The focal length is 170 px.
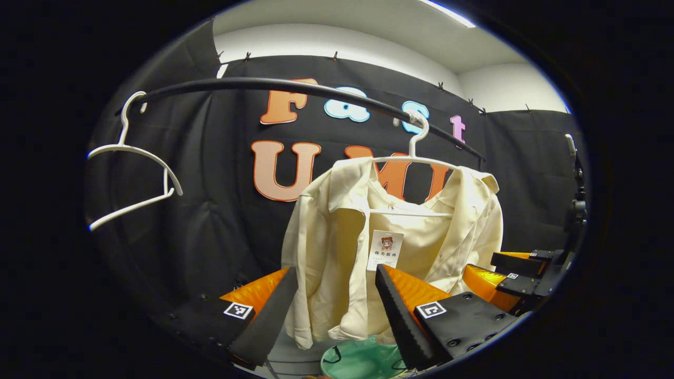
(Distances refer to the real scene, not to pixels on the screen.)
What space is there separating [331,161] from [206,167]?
602 millimetres

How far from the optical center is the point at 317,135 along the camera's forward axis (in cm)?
74.4

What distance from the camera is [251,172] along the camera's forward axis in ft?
2.399

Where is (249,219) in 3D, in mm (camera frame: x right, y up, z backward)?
(-442, -165, -764)

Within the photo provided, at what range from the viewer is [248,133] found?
2.311 ft

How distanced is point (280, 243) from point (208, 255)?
0.396m

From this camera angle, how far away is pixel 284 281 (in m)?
0.113

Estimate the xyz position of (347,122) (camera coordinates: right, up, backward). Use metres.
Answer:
(0.051, 0.378, -0.759)

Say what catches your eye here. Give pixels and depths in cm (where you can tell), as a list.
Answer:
- empty hanger (132, 173)
- black rail (274, 84): 14.2 cm
- green laundry hamper (358, 360)
- white hanger (415, 158)
- cream jacket (337, 247)

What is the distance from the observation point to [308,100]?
728mm

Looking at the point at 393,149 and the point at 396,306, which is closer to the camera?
the point at 396,306

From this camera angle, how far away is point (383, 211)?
0.257m

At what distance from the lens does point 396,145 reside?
785 millimetres

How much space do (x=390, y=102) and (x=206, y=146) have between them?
3.238 ft

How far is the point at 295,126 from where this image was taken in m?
0.728

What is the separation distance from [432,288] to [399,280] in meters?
0.028

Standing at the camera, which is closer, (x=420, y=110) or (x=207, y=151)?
(x=207, y=151)
